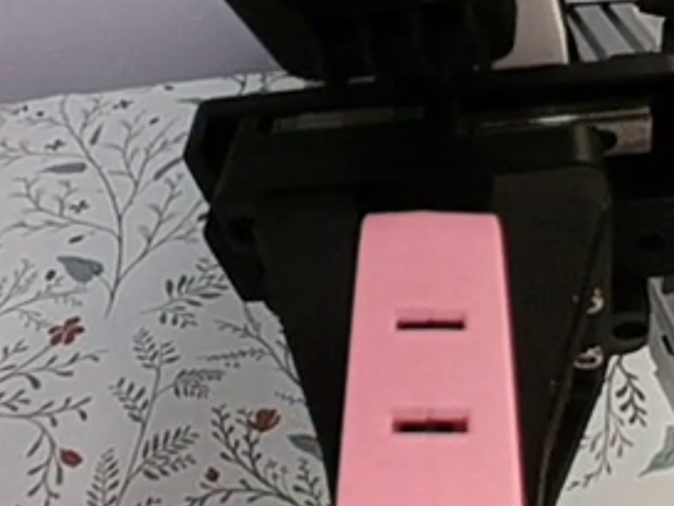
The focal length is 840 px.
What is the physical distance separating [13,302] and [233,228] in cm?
29.1

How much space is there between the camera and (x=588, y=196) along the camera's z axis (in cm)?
13.2

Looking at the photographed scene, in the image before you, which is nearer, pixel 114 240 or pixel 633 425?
pixel 633 425

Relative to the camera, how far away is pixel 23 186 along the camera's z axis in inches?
19.63

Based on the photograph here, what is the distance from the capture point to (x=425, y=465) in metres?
0.074

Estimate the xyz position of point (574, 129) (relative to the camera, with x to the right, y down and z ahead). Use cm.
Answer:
(4.1, -2.1, 14.0)

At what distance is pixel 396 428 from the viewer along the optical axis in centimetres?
7.9

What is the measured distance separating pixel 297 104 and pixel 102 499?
206 millimetres

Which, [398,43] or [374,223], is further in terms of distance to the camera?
[398,43]

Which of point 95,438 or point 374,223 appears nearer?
point 374,223

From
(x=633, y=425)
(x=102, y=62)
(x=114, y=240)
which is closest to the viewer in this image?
(x=633, y=425)

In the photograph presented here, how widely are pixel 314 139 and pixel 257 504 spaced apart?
18.4cm

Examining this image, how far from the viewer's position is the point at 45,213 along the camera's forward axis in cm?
47.1

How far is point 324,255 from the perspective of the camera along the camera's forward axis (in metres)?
0.141

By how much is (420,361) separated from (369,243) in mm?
18

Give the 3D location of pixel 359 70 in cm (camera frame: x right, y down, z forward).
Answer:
(0.3, -2.9, 13.2)

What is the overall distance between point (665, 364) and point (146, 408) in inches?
8.46

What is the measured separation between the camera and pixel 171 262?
42.2cm

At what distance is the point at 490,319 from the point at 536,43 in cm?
10.0

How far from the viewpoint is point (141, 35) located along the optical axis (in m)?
0.645

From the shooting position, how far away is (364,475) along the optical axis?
7.5 cm

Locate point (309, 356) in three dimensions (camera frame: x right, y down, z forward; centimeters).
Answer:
(-0.5, 1.7, 13.7)

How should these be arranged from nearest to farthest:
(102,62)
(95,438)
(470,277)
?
(470,277)
(95,438)
(102,62)
